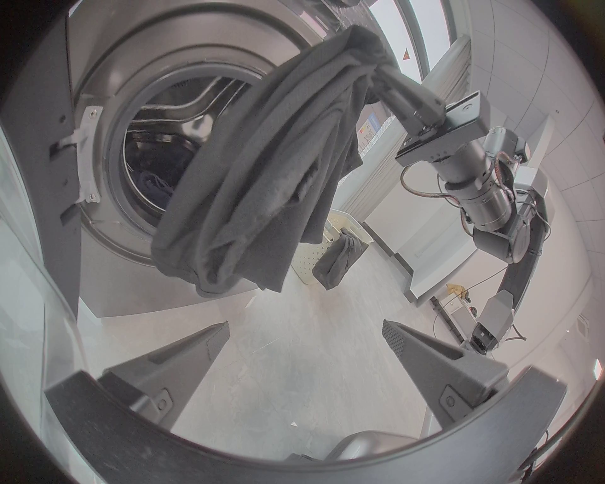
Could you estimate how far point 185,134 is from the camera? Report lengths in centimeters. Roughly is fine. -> The depth is 33 centimeters.
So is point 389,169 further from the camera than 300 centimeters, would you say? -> no
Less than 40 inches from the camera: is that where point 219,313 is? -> yes
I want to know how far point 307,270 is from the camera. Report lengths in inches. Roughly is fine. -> The camera is 33 inches from point 307,270.
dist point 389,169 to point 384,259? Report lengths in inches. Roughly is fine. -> The distance is about 45 inches.
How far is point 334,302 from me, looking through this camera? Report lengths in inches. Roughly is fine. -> About 35 inches from the camera.
